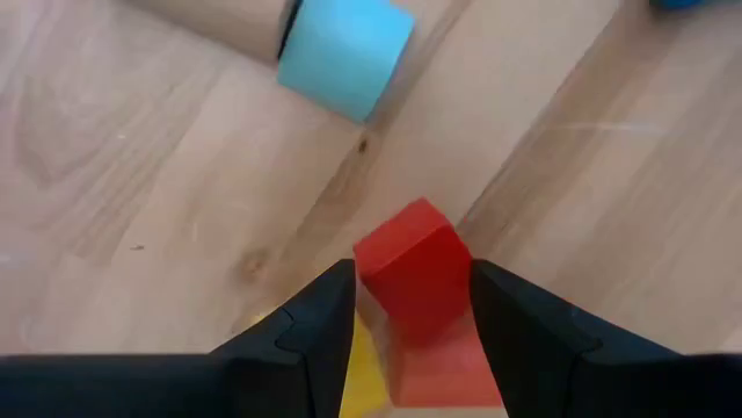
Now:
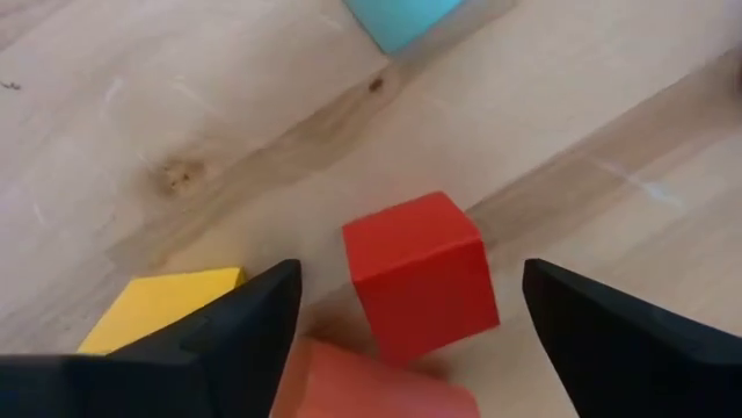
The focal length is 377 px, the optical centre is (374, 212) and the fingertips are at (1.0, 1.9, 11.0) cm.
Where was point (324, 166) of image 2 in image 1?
[349, 218]
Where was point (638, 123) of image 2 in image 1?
[581, 82]
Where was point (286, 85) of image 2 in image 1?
[301, 174]
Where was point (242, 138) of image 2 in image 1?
[286, 222]
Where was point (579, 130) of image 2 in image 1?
[534, 109]
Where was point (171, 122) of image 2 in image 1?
[236, 230]
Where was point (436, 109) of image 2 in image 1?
[413, 142]
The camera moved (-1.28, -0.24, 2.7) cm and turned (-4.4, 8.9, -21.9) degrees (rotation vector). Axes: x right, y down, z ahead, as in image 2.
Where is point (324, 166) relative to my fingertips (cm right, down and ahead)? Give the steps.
In image 1: (349, 218)
Lens distortion: small
Without the rotation = (349, 218) rotated by (4.4, -8.9, 21.9) degrees = (295, 168)
Parallax in x = 295 − 324 = -29 px
Pixels from centre = 295 − 374 = -79 px
Depth = (focal length × move right − pixels from centre × move ahead) / parallax = (377 × (-1.28) − (-79) × 2.7) / (-29) = (-482.56 − (-213.3)) / (-29) = -269.26 / (-29) = 9.3 cm
Right of the camera = (x − centre x) × depth / focal length = (324 − 374) × 9.3 / 377 = -1.2 cm
Down from the camera = (y − centre y) × depth / focal length = (166 − 212) × 9.3 / 377 = -1.1 cm
From the fingertips = (right, down, depth) − fingertips = (-1.2, -1.1, 9.3) − (1.0, 1.9, 11.0) = (-2.2, -3.0, -1.7) cm
Between the fingers? no
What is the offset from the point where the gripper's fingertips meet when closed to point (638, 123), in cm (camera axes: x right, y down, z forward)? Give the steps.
In image 1: (581, 82)
Lens distortion: small
Without the rotation = (581, 82) rotated by (4.4, -8.9, 21.9) degrees = (551, 133)
Parallax in x = 551 − 638 = -87 px
Pixels from centre = 551 − 374 = 177 px
Depth = (focal length × move right − pixels from centre × move ahead) / parallax = (377 × (-1.28) − 177 × 2.7) / (-87) = (-482.56 − 477.9) / (-87) = -960.46 / (-87) = 11.0 cm
Right of the camera = (x − centre x) × depth / focal length = (638 − 374) × 11.0 / 377 = 7.7 cm
Down from the camera = (y − centre y) × depth / focal length = (123 − 212) × 11.0 / 377 = -2.6 cm
From the fingertips = (right, down, depth) − fingertips = (7.7, -2.6, 11.0) − (1.0, 1.9, 11.0) = (6.7, -4.5, 0.0) cm
Between the fingers? no
